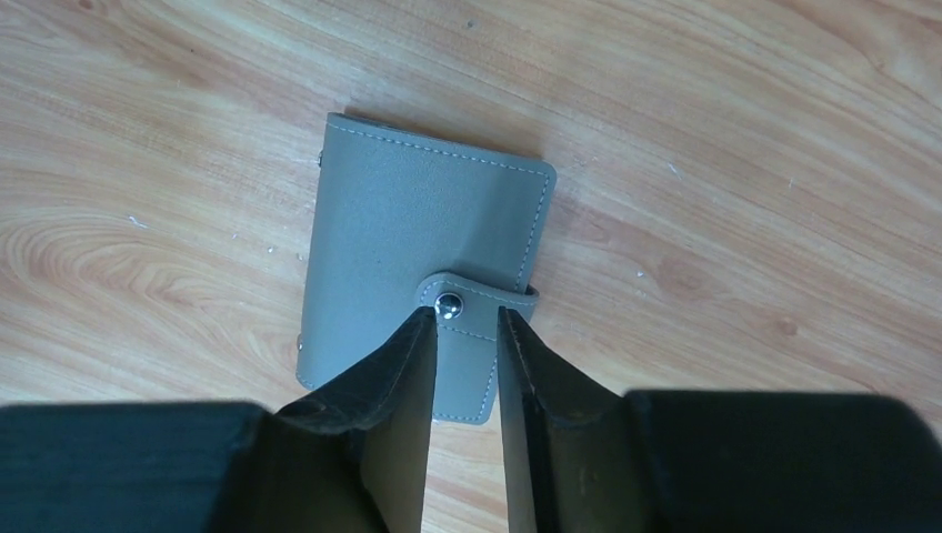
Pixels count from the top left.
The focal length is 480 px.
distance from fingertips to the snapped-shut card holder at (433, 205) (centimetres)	3.9
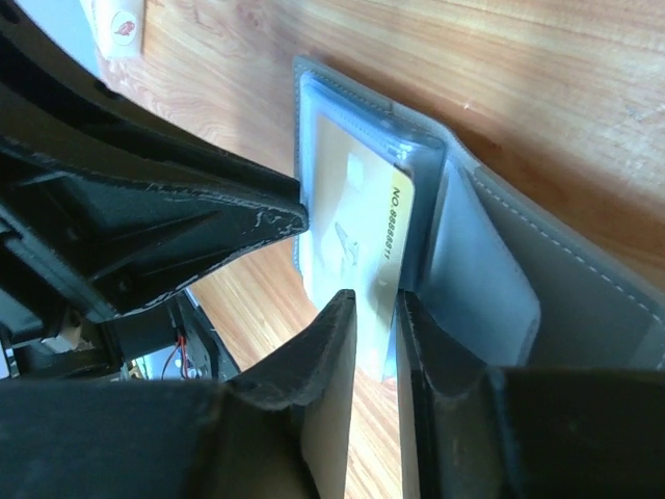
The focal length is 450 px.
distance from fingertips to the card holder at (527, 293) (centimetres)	6.1
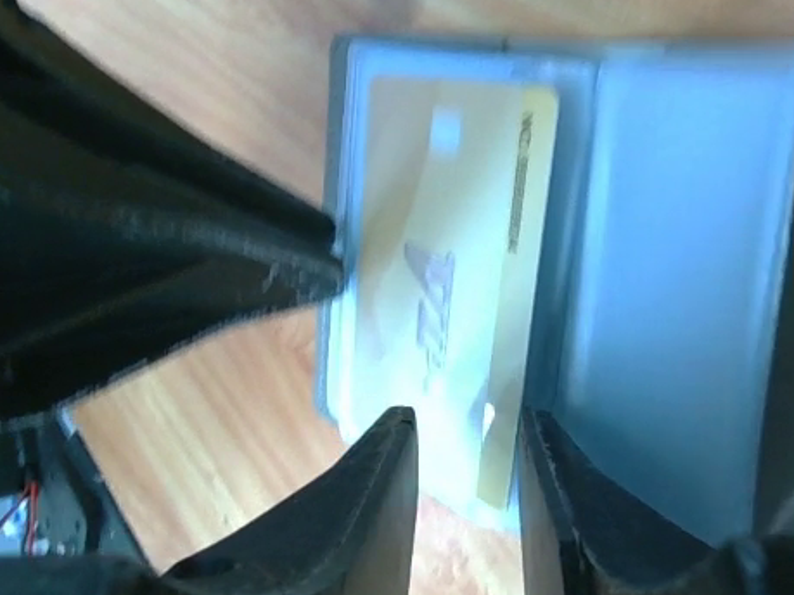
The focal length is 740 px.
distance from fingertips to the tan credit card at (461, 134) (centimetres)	5.8
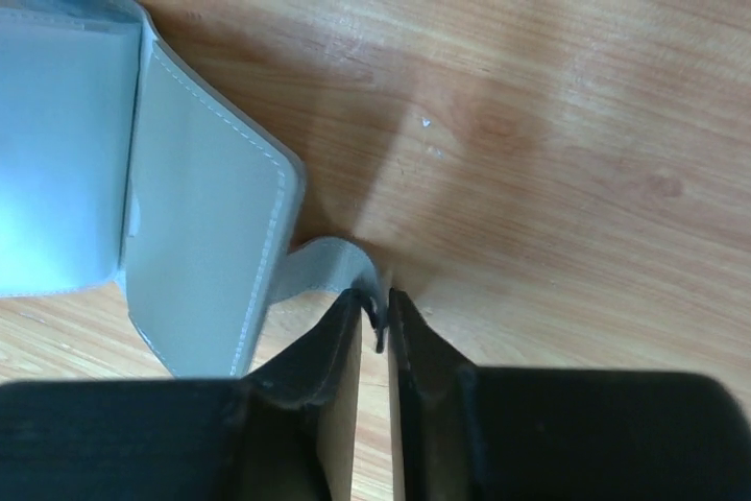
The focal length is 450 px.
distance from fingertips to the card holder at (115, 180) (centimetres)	8.3
